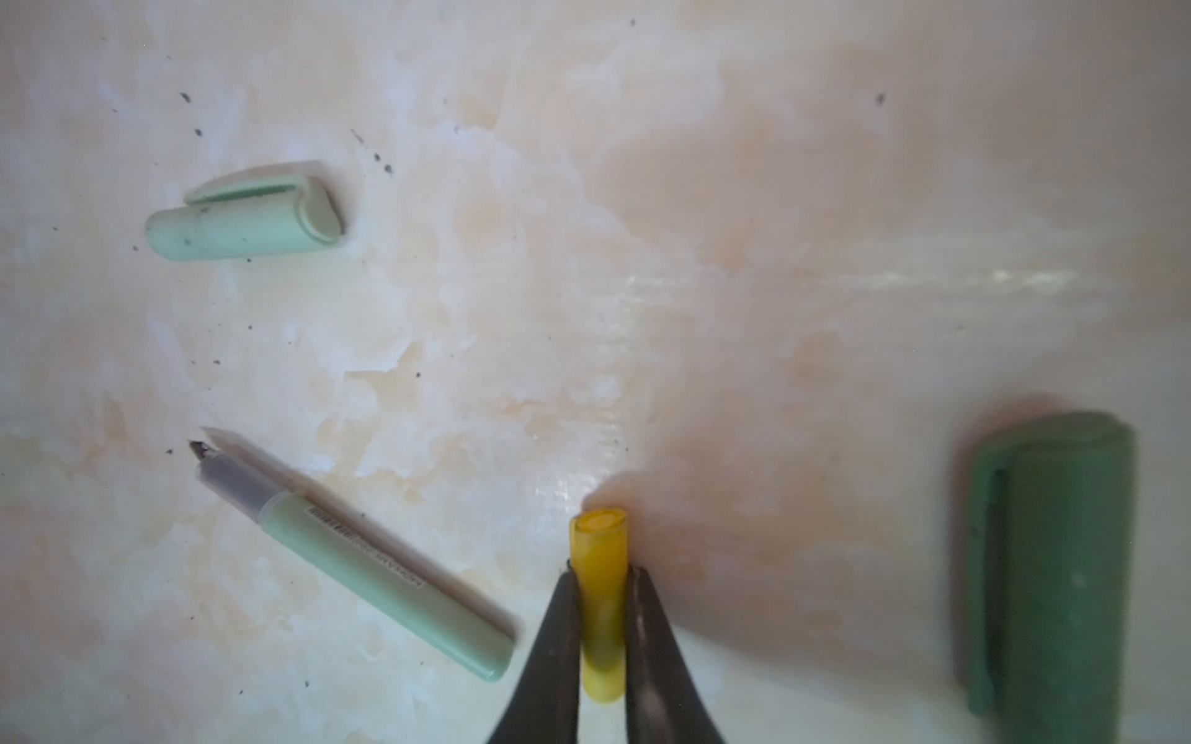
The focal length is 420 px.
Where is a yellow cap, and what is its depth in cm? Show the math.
Position in the image: (600, 547)
Opposite edges: (598, 508), (601, 704)
Size in pixels = √((601 − 598)² + (704 − 508)²) = 196 px
Actual size ≈ 4.3 cm
Distance from the camera = focal length × actual size ÷ size in pixels = 420 × 4.3 ÷ 196 = 9.2 cm
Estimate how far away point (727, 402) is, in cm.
8.2
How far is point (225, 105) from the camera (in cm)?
10.9
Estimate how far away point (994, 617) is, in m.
0.070
